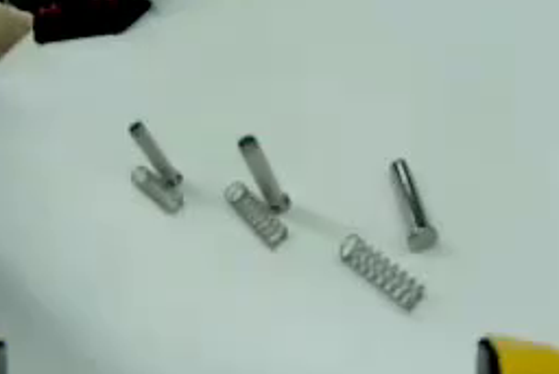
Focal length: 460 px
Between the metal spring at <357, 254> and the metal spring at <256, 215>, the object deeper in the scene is the metal spring at <256, 215>.
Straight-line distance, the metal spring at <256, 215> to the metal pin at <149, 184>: 9.4 cm.
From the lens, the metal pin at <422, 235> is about 22.0 cm away.
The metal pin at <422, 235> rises 1.5 cm from the table.
